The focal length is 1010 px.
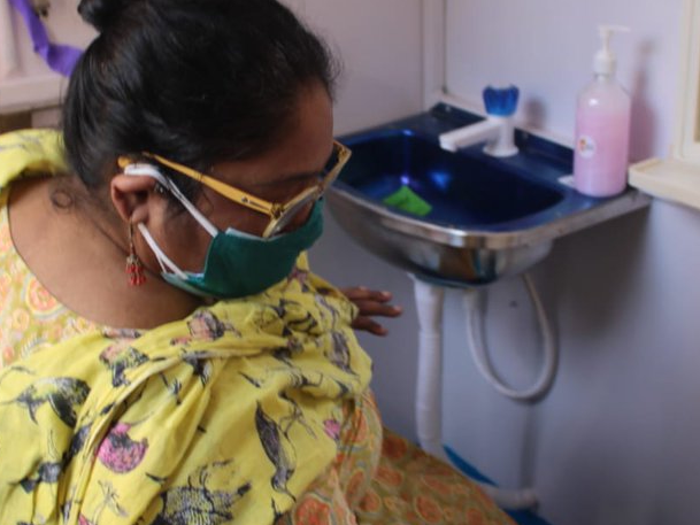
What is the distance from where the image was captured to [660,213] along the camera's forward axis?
1566mm

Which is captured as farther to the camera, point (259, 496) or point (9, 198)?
point (9, 198)

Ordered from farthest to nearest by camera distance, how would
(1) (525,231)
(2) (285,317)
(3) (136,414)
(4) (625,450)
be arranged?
(4) (625,450)
(1) (525,231)
(2) (285,317)
(3) (136,414)

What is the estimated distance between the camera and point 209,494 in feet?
2.68

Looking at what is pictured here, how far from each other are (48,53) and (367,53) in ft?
2.14

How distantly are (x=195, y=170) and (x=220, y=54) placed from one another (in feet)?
0.35

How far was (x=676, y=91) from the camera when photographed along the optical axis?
1480 mm

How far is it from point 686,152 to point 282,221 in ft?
2.52

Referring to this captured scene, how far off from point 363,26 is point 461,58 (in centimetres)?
20

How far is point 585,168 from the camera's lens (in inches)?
60.8

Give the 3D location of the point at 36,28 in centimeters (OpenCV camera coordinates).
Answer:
(-44, -33, 142)

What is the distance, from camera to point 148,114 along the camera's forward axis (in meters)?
0.91

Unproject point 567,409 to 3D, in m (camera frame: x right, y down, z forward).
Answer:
(0.41, 0.28, 1.91)

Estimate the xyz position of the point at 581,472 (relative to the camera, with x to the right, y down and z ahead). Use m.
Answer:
(0.44, 0.40, 1.93)

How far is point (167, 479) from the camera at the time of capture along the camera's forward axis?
81cm

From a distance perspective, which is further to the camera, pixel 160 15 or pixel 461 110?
pixel 461 110

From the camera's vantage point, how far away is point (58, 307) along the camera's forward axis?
0.96 metres

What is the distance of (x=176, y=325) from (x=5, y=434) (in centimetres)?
17

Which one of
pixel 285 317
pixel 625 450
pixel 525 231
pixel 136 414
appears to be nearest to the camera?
pixel 136 414

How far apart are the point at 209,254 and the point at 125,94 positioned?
0.17 m

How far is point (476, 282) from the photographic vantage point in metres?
1.55

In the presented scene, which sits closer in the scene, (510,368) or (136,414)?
(136,414)

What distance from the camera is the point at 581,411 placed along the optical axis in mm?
1875
